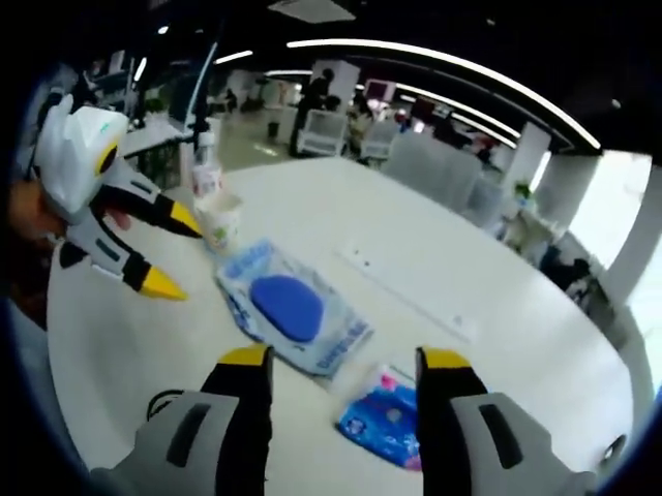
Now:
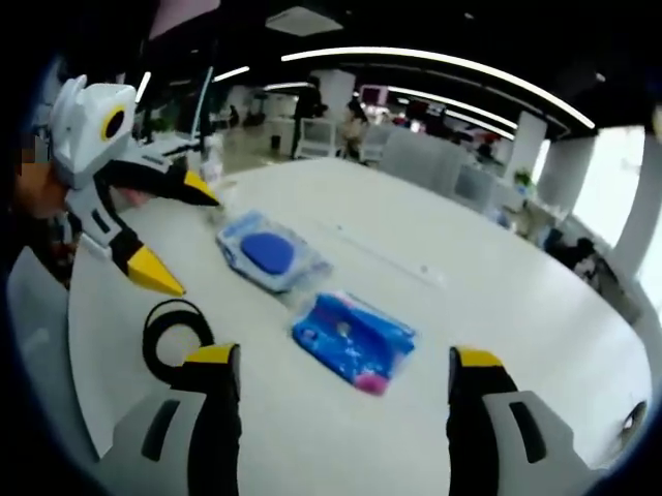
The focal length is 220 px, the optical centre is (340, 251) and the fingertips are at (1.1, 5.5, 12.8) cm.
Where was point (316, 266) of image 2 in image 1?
[352, 329]
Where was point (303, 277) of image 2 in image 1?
[340, 349]
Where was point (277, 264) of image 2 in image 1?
[304, 328]
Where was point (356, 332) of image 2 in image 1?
[407, 418]
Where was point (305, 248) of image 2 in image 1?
[335, 301]
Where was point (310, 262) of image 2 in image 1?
[344, 324]
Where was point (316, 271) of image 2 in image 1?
[353, 337]
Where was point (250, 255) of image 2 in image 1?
[266, 312]
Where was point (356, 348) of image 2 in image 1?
[405, 433]
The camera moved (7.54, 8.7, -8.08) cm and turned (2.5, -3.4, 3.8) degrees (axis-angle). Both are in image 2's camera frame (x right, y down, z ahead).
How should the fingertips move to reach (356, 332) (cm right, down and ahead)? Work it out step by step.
Match in image 1: (407, 418)
Lens distortion: too large to triangulate
Depth ≈ 24.6 cm
Right of the camera ≈ 1.8 cm
Down from the camera ≈ 9.5 cm
Offset = (right, down, depth) - fingertips = (1.8, 9.5, 24.6) - (1.1, 5.5, 12.8) = (0.7, 4.0, 11.8) cm
If I closed now, would that point be between the fingertips? no
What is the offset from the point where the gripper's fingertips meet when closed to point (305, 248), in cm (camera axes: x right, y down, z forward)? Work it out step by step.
Match in image 1: (335, 301)
Lens distortion: small
Corrected for the turn = (335, 301) rotated by (-2.5, 3.4, -3.8) degrees = (352, 311)
Shift in y = 311 - 248 = 63 px
Pixels from centre = 311 - 251 = 60 px
Depth = (focal length · move down - pixels from centre · move ahead) / shift = (220 · 8.7 - 60 · (-8.08)) / 63 = (1914 - (-484.8)) / 63 = 2398.8 / 63 = 38.1 cm
Right of the camera = (x - centre x) · depth / focal length = (305 - 340) · 38.1 / 220 = -6.1 cm
Down from the camera = (y - centre y) · depth / focal length = (248 - 251) · 38.1 / 220 = -0.5 cm
Offset = (right, down, depth) - fingertips = (-6.1, -0.5, 38.1) - (1.1, 5.5, 12.8) = (-7.2, -6.0, 25.3) cm
If I closed now, would that point be between the fingertips? no
